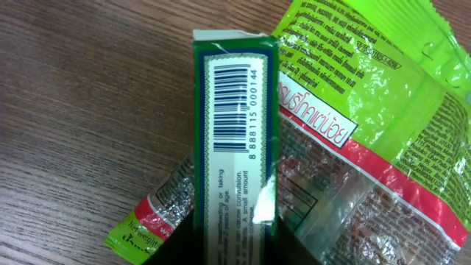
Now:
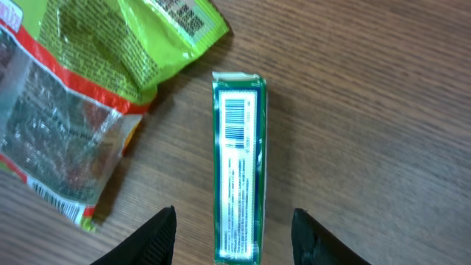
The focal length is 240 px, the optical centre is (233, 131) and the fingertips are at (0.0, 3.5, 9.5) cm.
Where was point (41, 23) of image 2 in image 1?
[410, 143]
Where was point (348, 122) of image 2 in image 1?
out of view
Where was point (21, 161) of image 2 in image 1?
out of view
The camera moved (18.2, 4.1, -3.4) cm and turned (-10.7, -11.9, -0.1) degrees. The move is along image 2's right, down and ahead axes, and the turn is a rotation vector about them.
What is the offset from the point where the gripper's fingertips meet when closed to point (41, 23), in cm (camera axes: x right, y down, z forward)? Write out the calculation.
Match in image 1: (410, 143)
Lens distortion: small
Corrected for the turn = (410, 143) rotated by (10.7, 11.9, 0.1) degrees = (505, 96)
Parallax in x = 505 − 41 = 464 px
Pixels from centre = 505 − 233 = 272 px
Depth = (focal length × move right − pixels from centre × move ahead) / parallax = (240 × 18.2 − 272 × (-3.4)) / 464 = (4368 − (-924.8)) / 464 = 5292.8 / 464 = 11.4 cm
Right of the camera = (x − centre x) × depth / focal length = (41 − 233) × 11.4 / 240 = -9.1 cm
Down from the camera = (y − centre y) × depth / focal length = (23 − 131) × 11.4 / 240 = -5.1 cm
From the fingertips = (right, down, depth) − fingertips = (-9.1, -5.1, 11.4) − (0.0, 3.5, 9.5) = (-9.1, -8.6, 1.9) cm
If I closed now, would that point be between the fingertips? no
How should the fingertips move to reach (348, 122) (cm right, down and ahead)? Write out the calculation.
Match in image 1: out of view, so can't triangulate
Estimated depth ≈ 13.5 cm
Right of the camera = (x − centre x) × depth / focal length = (348 − 233) × 13.5 / 240 = 6.5 cm
Down from the camera = (y − centre y) × depth / focal length = (122 − 131) × 13.5 / 240 = -0.5 cm
From the fingertips = (right, down, depth) − fingertips = (6.5, -0.5, 13.5) − (0.0, 3.5, 9.5) = (6.5, -4.0, 4.0) cm
If I closed now, would that point be between the fingertips? no
